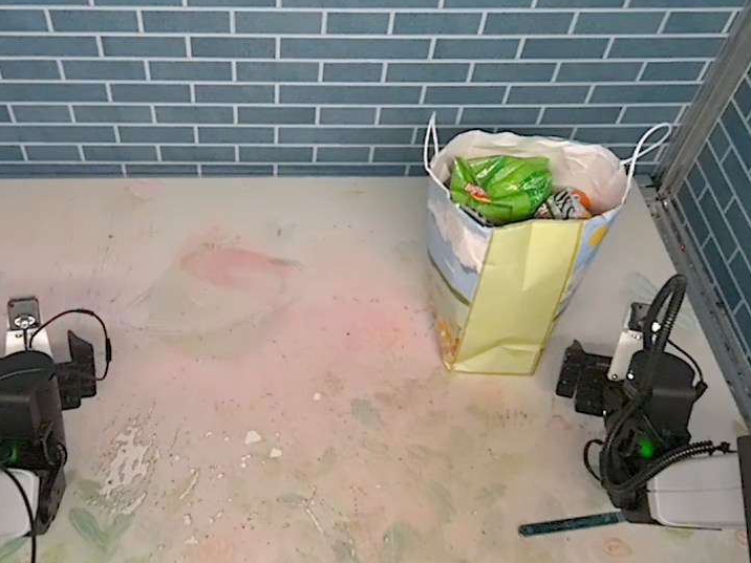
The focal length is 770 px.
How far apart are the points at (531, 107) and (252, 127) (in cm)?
43.0
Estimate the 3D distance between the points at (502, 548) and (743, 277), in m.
0.555
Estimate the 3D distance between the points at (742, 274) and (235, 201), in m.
0.751
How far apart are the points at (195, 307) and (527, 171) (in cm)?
47.8
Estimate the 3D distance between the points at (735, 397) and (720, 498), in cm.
49.8
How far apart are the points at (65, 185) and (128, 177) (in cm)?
10.3
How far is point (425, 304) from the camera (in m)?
1.086
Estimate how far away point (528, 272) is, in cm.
87.7
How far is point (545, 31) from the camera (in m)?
1.078
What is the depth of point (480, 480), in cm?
92.3
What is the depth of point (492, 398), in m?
0.996
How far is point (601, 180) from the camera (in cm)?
93.9
